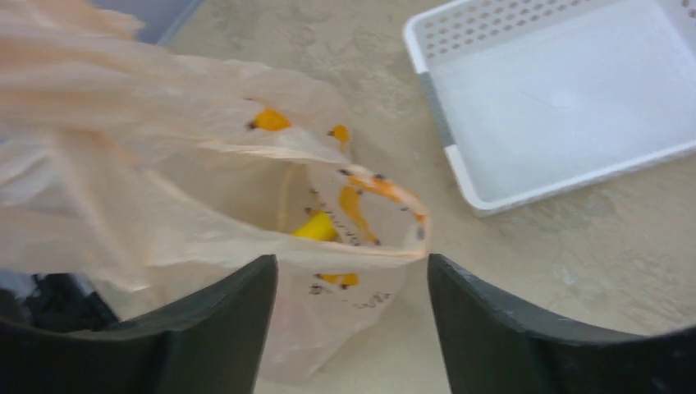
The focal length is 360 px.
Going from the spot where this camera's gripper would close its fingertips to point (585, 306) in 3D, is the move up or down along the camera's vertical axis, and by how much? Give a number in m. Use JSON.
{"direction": "down", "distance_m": 0.072}

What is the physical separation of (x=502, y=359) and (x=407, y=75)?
0.408 metres

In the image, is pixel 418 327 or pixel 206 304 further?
pixel 418 327

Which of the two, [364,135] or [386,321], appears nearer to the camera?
[386,321]

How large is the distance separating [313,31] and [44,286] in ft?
1.619

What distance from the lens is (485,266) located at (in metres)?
0.361

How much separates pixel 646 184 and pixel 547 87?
13.9cm

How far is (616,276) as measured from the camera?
332 millimetres

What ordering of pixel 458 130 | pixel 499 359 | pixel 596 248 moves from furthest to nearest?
pixel 458 130 > pixel 596 248 > pixel 499 359

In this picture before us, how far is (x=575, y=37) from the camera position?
0.396m

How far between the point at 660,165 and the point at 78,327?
0.664 meters

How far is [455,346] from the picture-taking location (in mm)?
106

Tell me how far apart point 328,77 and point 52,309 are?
0.464 meters

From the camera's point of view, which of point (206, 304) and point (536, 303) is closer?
point (206, 304)

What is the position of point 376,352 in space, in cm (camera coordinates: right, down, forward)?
(2.2, 15.4, 36.4)

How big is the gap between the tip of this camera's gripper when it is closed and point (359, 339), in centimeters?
25.2

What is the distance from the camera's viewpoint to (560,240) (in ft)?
1.151

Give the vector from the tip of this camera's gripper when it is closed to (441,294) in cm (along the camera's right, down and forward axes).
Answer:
(3.2, 0.6, -2.6)

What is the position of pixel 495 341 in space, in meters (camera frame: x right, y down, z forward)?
(0.031, 0.030, 0.077)

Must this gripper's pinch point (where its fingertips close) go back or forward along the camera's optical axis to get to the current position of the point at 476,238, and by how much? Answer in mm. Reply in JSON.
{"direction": "forward", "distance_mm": 221}

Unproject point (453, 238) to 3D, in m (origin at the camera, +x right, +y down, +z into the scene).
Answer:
(0.104, 0.038, 0.375)

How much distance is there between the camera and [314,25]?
48.7 cm

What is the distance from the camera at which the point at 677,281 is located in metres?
0.320

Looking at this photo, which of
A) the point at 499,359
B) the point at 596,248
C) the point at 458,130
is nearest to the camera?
the point at 499,359

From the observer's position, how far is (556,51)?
15.61 inches

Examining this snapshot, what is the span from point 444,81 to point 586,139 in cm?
16.3

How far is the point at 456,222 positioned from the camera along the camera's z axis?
378 mm
